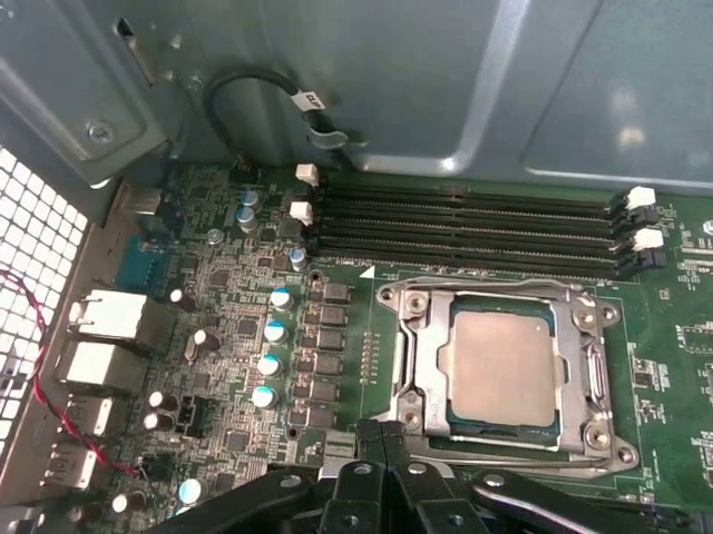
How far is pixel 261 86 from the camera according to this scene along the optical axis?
0.573 ft

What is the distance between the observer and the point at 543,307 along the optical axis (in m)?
0.183

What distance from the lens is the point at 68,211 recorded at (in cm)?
15.7

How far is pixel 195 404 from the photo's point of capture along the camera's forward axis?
16.8cm

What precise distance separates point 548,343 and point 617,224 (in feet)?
0.215

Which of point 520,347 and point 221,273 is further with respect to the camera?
point 221,273

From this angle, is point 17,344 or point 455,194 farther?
point 455,194

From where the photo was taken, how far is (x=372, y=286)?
0.194 metres

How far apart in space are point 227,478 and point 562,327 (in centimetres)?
14.3

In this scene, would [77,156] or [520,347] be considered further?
[520,347]

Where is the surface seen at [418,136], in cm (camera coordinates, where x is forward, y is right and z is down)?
(19.9, 2.9, -6.1)

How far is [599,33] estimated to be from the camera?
139mm

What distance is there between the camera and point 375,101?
0.596 feet

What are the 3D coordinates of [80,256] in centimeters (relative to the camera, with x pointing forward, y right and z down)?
(16.5, -10.3, -0.6)

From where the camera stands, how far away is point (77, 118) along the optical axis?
5.47 inches

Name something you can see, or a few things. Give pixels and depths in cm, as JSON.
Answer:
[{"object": "cpu cover", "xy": [587, 373], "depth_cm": 17.1}, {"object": "thin locking lever", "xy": [524, 462], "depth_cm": 16.3}]

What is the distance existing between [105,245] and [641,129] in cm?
22.0

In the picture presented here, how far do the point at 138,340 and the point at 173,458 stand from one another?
4.8 cm
